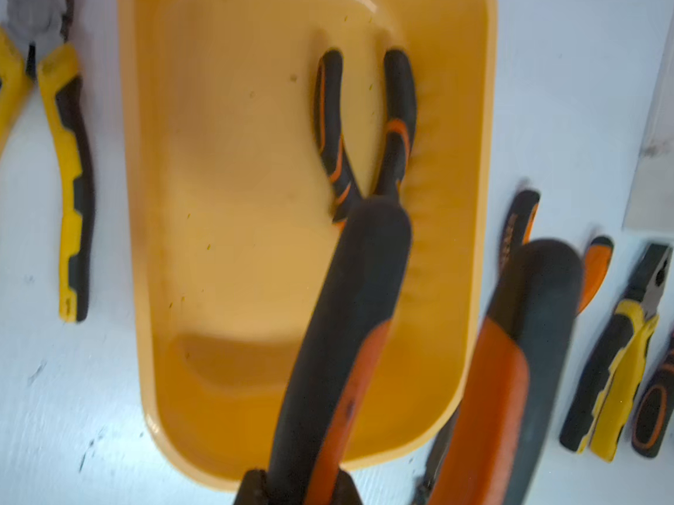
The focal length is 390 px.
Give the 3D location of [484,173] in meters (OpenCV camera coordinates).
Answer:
(0.074, -0.037, 0.212)

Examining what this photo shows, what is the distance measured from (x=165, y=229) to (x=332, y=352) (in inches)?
6.06

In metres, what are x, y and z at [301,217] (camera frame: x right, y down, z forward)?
(-0.022, -0.019, 0.231)

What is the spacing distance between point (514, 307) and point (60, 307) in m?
0.190

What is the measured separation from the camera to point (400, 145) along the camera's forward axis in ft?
0.778

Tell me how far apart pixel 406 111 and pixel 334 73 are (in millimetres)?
47

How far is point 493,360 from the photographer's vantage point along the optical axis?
84 mm

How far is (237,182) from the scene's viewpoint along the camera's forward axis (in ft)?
0.700

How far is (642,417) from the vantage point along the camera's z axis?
378mm

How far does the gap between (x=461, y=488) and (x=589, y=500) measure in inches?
15.43

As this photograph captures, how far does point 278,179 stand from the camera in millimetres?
223

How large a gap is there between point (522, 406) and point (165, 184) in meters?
0.183

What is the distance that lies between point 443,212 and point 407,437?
116 mm

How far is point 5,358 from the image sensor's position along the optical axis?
6.95 inches

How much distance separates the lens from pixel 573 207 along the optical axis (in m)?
0.326

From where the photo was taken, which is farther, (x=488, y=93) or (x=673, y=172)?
(x=673, y=172)

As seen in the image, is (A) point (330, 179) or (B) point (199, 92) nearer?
(B) point (199, 92)

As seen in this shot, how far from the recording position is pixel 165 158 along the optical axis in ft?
0.647

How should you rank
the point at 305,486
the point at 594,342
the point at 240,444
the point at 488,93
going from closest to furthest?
the point at 305,486 → the point at 240,444 → the point at 488,93 → the point at 594,342

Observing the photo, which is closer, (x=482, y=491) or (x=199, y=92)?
(x=482, y=491)

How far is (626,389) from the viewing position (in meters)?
0.352

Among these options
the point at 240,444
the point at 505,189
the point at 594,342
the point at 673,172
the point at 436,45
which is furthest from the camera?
the point at 594,342

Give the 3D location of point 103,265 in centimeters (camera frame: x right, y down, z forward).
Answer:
(-12.2, 0.6, 19.1)
